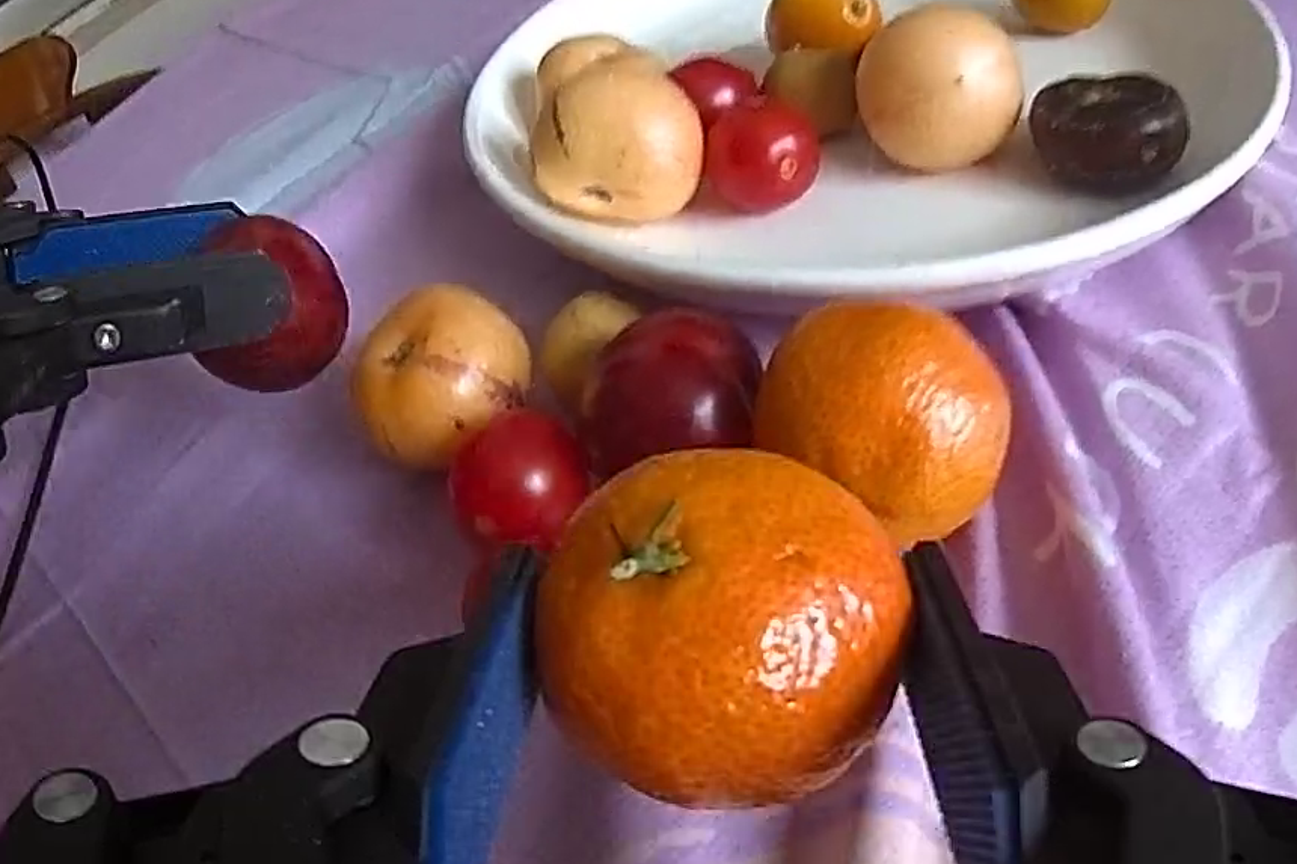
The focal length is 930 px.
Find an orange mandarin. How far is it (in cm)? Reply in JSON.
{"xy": [721, 628], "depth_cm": 9.6}
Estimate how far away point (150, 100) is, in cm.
50.8
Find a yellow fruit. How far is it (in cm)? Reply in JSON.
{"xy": [442, 374], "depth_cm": 19.8}
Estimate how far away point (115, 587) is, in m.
0.210
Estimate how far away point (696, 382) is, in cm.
17.8
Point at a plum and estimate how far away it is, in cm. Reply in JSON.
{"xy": [311, 308], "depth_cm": 17.8}
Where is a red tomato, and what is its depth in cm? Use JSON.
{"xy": [518, 480], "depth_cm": 18.1}
